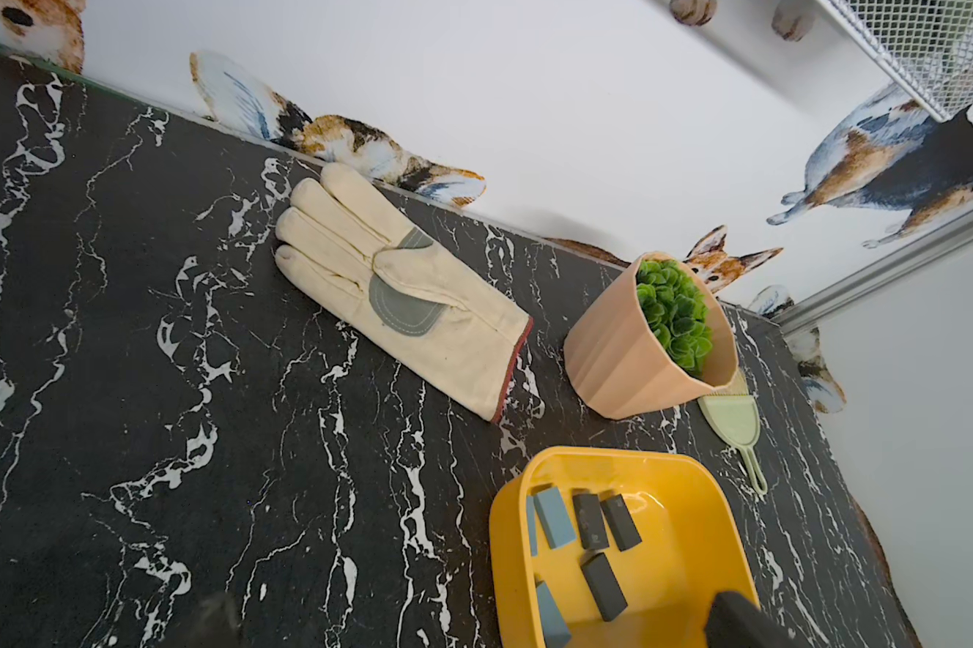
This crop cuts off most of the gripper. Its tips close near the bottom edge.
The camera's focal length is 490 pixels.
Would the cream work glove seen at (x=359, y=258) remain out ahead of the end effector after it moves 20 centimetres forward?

yes

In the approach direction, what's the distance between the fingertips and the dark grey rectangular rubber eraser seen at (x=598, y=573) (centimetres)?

22.5 centimetres in the pointing direction.

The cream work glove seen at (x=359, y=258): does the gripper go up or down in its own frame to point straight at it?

It's down.

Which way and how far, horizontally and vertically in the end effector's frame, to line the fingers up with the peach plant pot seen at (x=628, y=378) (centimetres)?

It's 13.4 centimetres to the right and 13.7 centimetres down.

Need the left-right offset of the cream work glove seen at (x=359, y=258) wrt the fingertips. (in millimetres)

104 millimetres to the left, more or less.

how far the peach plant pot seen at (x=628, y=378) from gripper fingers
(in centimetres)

Estimated at 37.0 centimetres.

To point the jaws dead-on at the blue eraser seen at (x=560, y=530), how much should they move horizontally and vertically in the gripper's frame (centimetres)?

The in-plane displacement from the gripper axis to the blue eraser seen at (x=560, y=530) amounts to 6.9 centimetres to the right and 23.1 centimetres down.

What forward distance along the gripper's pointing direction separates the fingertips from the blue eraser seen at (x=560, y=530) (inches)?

9.4 inches along the approach axis.

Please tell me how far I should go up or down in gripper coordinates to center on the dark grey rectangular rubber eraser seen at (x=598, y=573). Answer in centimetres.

The gripper should go 26.3 centimetres down.

